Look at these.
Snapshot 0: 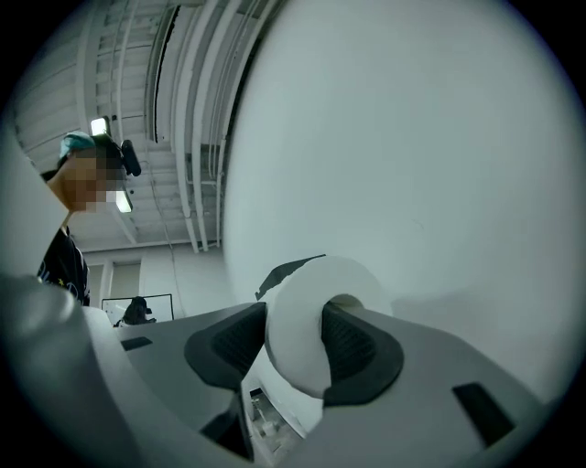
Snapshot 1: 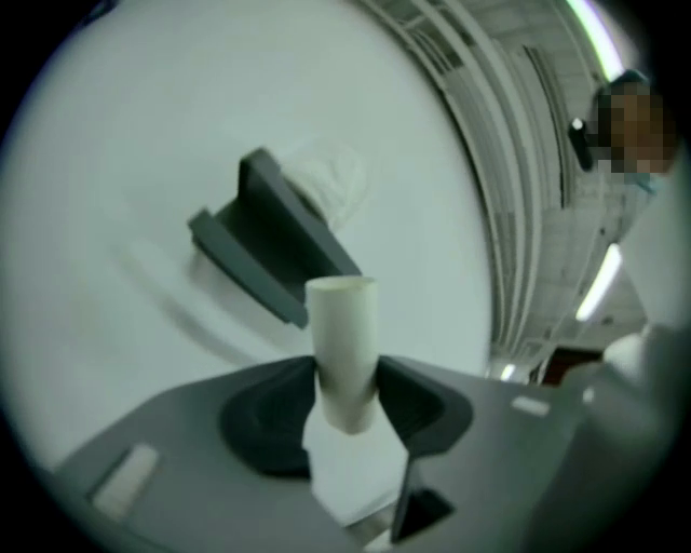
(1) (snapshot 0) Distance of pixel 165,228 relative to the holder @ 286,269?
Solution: about 2.7 m
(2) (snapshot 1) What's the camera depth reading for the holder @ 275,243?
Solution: about 0.2 m
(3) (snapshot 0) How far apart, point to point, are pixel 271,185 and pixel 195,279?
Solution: about 2.4 m
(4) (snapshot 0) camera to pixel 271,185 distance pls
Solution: about 0.4 m
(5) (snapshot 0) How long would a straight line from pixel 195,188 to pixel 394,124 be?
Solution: about 1.8 m
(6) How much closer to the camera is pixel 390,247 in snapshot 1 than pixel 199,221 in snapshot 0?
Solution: 1.4 m
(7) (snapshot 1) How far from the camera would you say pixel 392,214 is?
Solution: about 0.4 m
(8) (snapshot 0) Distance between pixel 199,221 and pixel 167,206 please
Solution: about 0.7 m
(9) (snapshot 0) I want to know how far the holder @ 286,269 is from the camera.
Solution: about 0.2 m
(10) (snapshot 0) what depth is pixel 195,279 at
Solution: about 2.0 m
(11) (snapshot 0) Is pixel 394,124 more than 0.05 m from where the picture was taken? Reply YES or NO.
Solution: YES
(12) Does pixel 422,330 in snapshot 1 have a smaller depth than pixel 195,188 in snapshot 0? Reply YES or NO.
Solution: YES
